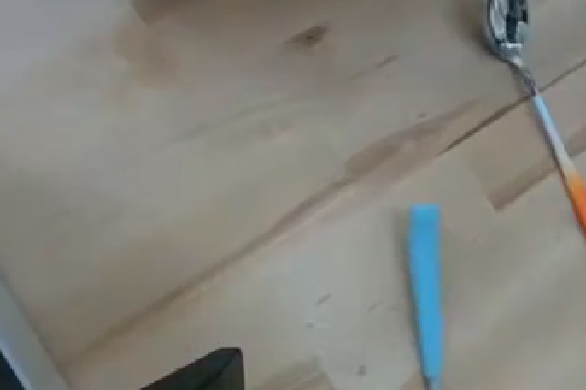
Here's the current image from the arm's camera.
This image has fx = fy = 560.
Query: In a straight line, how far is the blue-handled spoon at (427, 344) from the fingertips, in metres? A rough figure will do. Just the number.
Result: 0.17
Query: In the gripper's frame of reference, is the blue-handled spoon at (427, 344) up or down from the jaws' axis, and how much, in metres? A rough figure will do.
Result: 0.08 down
